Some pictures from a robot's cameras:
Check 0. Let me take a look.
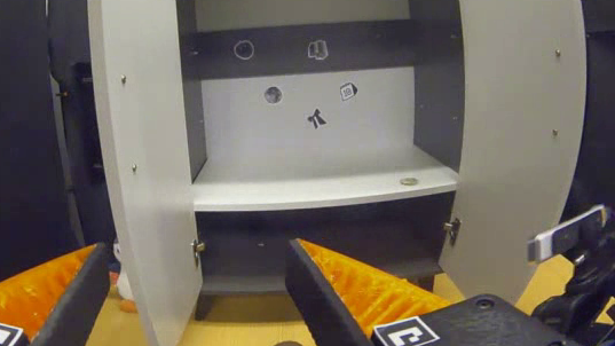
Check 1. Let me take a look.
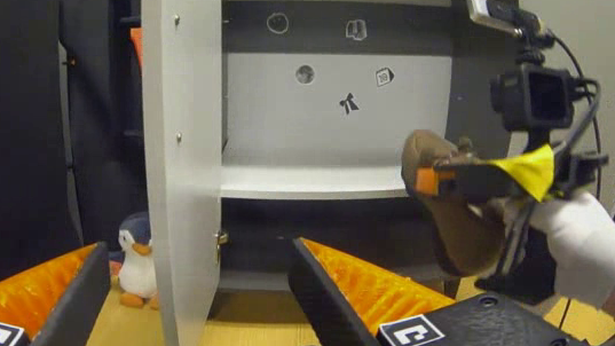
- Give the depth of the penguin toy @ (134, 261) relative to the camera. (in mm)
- about 709 mm
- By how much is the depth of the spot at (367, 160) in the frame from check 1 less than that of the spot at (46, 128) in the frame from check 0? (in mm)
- 243 mm
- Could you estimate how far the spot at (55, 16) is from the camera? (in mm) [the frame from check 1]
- about 794 mm
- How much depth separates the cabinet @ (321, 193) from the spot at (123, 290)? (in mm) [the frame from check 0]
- about 98 mm
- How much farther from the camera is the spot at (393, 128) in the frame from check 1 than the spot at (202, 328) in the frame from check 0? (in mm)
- 161 mm
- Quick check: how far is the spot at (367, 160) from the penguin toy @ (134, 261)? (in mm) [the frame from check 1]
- about 533 mm
